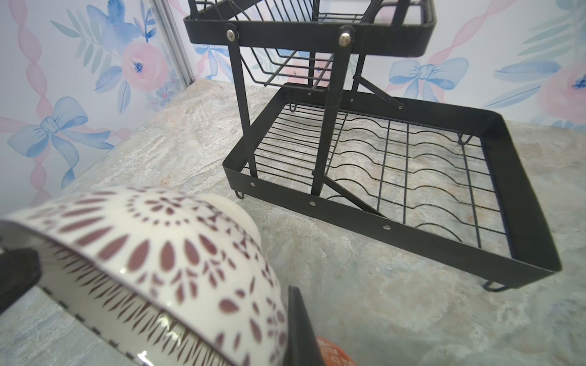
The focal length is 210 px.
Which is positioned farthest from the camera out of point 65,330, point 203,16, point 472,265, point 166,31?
point 166,31

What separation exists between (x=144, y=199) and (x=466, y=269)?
13.13 inches

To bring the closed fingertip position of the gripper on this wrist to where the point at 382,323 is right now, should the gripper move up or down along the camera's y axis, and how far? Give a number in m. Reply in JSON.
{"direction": "down", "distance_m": 0.106}

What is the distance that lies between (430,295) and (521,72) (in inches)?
17.90

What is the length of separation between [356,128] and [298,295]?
15.81 inches

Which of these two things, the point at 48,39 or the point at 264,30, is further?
the point at 48,39

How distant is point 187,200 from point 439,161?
0.445 m

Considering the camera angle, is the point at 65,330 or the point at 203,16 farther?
the point at 65,330

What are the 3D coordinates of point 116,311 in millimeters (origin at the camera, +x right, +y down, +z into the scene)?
(-87, 66, 111)

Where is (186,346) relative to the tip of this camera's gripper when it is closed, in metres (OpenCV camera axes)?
(-0.048, 0.033, 0.017)

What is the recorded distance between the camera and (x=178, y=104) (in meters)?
0.591

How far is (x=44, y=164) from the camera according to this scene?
0.438m

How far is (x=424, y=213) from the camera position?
0.321 meters

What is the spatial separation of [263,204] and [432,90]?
462 millimetres

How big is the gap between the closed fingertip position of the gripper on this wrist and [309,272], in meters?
0.206

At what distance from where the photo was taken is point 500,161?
12.14 inches

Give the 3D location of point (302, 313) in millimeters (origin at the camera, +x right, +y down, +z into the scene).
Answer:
(9, 45, 75)

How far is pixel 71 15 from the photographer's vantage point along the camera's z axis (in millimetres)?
426

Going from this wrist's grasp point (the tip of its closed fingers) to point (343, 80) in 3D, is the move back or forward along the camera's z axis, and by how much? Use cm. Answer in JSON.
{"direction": "forward", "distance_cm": 6.7}

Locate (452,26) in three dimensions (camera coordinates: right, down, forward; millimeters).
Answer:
(335, -279, 391)

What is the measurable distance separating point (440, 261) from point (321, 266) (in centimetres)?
14.5

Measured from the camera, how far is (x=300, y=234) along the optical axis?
1.046ft

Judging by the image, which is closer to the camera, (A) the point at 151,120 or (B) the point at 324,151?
(B) the point at 324,151

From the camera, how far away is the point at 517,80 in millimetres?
404

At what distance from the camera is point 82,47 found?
0.453m

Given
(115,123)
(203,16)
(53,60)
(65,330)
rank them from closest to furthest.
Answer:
1. (203,16)
2. (65,330)
3. (53,60)
4. (115,123)

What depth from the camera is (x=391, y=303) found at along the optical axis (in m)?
0.254
